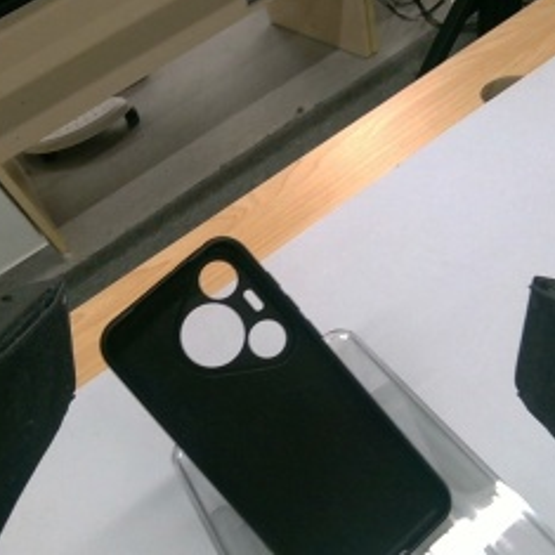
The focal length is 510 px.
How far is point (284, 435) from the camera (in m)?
0.231
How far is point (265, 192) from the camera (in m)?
0.466
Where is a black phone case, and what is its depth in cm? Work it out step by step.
Pixel: (284, 433)
Edges: (210, 481), (341, 366)
Size in pixels = √((341 − 210)² + (481 − 366)²) = 174 px
True size ≈ 7.7 cm
Depth = focal length × true size / size in pixels = 510 × 7.7 / 174 = 22.6 cm
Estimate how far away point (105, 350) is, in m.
0.220
